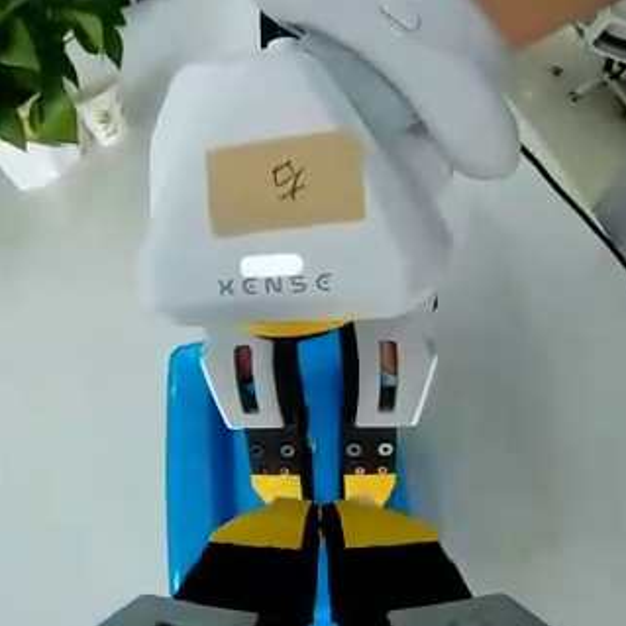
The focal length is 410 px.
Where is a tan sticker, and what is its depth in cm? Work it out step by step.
Location: (287, 183)
Endpoints: (208, 193), (362, 173)
Span in pixels = sqrt((362 - 208)**2 + (193 - 173)**2) = 155 px
True span ~ 2.5 cm
Distance = focal length * true span / span in pixels = 410 * 2.5 / 155 = 6.6 cm
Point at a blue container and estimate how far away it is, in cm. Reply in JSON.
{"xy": [208, 468], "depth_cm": 24.0}
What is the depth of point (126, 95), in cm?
57.0
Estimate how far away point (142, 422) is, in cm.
26.9
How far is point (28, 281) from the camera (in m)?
0.361
